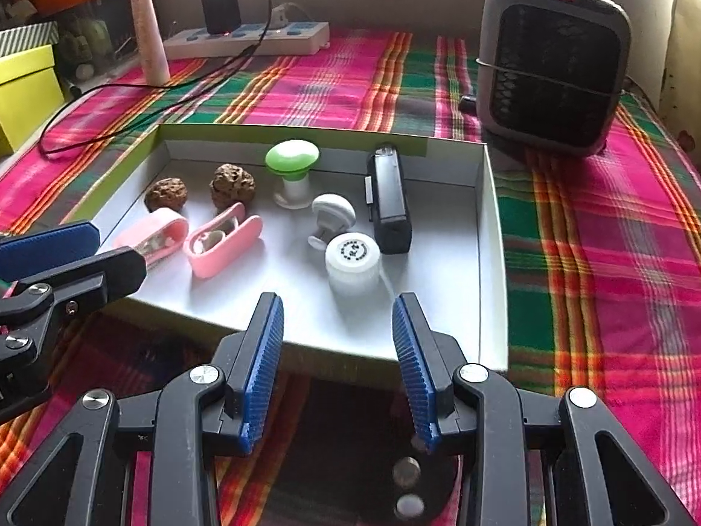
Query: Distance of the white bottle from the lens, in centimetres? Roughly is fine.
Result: Somewhere near 35 cm.
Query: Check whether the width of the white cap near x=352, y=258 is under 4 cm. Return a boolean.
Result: True
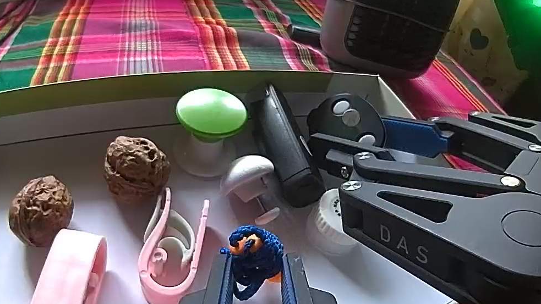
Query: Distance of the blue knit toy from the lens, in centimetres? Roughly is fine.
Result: Somewhere near 11 cm.
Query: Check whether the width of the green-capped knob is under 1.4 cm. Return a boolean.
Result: False
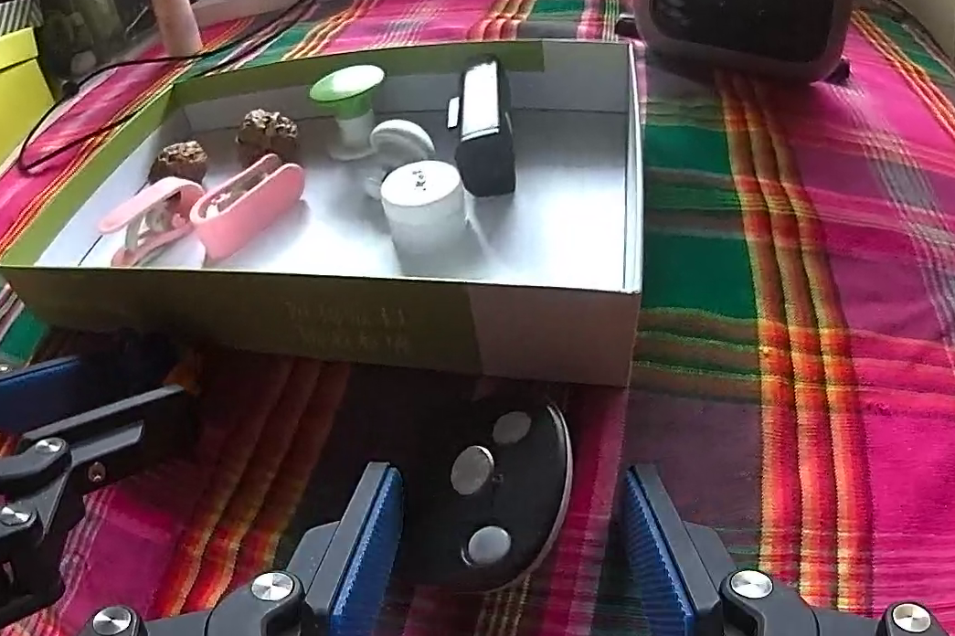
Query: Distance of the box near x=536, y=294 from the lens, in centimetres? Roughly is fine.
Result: Somewhere near 12 cm.
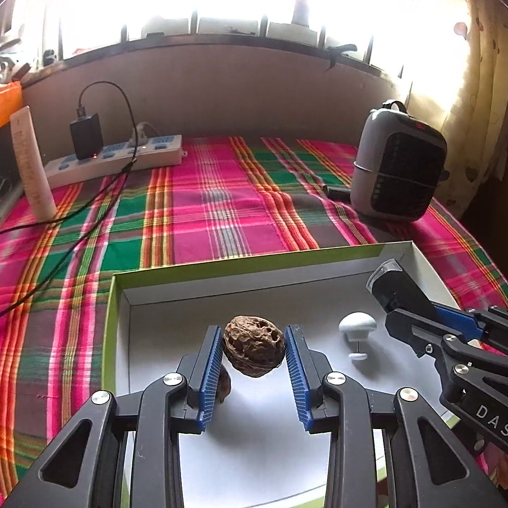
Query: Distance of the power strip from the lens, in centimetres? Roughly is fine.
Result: Somewhere near 30 cm.
